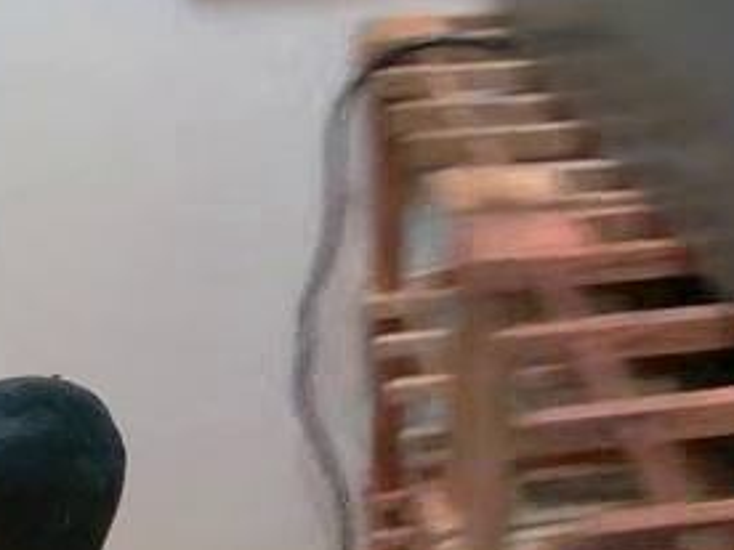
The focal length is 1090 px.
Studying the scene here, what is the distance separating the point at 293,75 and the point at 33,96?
161 mm

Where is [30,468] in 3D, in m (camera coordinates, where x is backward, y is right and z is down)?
(-0.083, -0.026, 0.015)

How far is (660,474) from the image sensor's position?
323mm

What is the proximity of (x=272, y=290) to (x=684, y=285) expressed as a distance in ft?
1.32

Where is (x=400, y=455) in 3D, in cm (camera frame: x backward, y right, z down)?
(-83.1, 2.6, 14.0)

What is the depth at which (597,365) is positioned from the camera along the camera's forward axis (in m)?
0.37

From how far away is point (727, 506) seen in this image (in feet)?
0.97

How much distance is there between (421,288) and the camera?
0.75 metres

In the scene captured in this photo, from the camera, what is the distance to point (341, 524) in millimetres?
902

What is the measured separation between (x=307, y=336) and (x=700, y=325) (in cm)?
45.2

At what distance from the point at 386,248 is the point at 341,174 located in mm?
58

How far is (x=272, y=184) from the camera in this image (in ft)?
2.37

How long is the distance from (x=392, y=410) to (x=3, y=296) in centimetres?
29.0

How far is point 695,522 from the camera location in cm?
29.5

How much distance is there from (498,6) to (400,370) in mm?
279

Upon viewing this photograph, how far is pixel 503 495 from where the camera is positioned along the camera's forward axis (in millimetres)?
490

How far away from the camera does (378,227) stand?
2.382ft

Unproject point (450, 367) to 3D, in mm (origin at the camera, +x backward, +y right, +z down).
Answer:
(-455, 35, 40)
